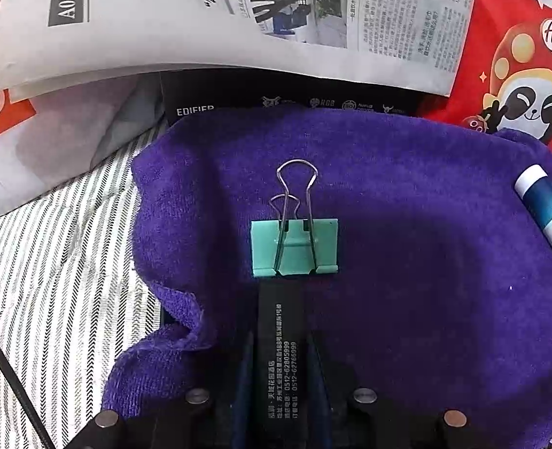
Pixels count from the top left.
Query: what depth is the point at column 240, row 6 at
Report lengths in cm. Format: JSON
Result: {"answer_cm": 11.7}
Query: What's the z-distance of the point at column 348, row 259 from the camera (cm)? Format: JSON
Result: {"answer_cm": 15.1}
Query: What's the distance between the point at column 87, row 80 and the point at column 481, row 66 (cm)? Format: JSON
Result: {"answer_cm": 25.5}
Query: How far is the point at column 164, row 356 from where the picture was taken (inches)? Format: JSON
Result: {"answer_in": 3.3}
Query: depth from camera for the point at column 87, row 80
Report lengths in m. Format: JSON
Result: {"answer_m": 0.083}
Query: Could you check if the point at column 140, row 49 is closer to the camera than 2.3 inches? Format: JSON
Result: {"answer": false}
